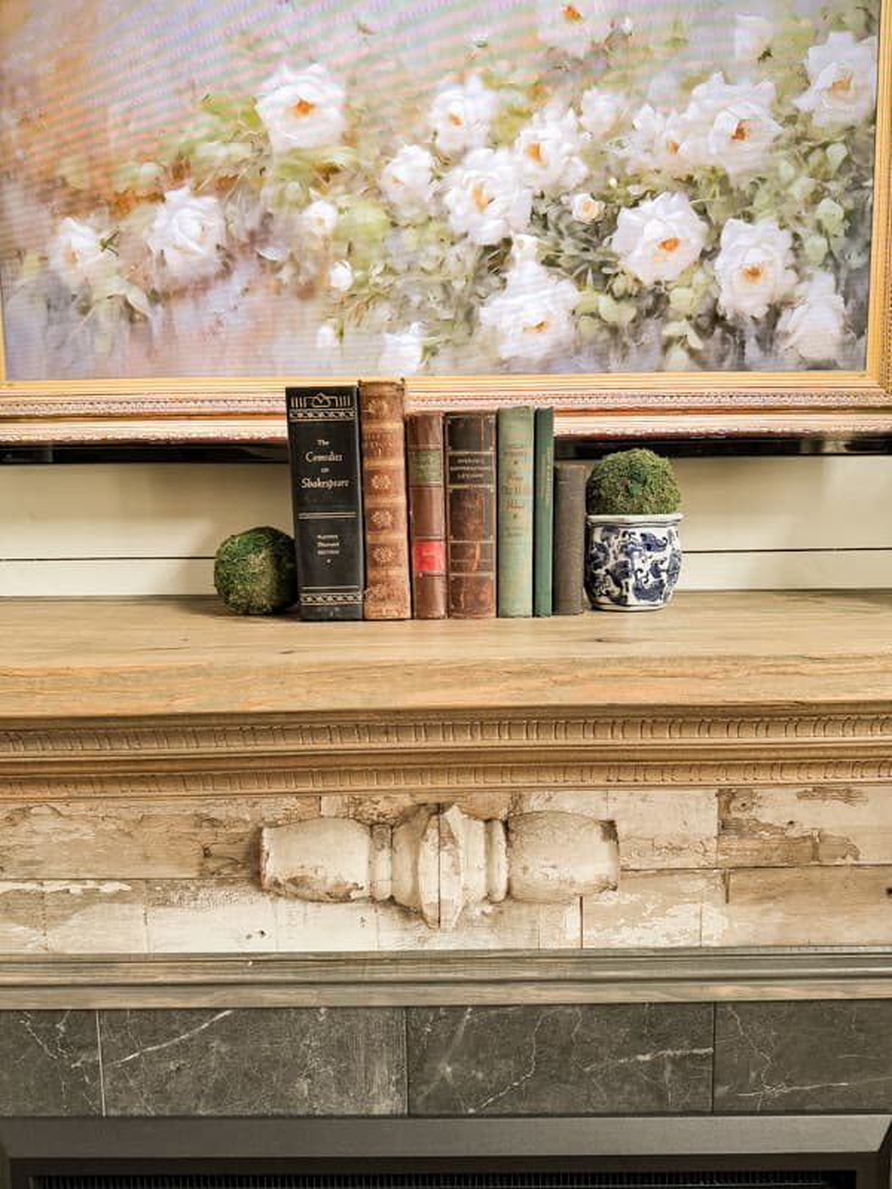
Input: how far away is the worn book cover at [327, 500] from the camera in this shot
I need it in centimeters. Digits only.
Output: 99.6
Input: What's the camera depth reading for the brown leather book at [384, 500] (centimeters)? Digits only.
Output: 99.7
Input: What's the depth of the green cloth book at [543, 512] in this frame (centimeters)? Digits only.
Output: 100.9
